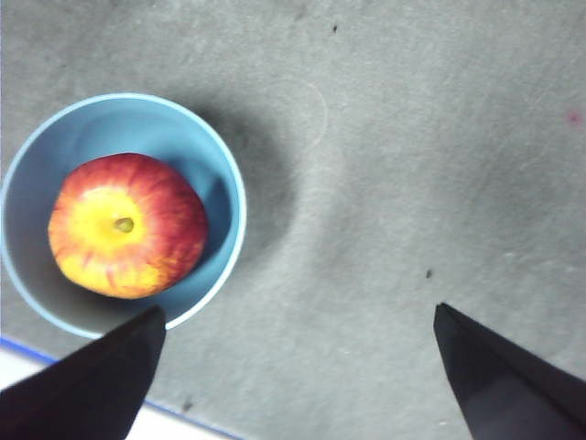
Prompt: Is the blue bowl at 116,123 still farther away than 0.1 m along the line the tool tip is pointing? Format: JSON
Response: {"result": true}

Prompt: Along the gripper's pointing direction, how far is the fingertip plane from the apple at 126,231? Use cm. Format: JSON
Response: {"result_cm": 7.3}

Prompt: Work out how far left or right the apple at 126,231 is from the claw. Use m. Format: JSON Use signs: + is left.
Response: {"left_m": 0.081}

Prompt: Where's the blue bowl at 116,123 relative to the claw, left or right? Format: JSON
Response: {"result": "left"}

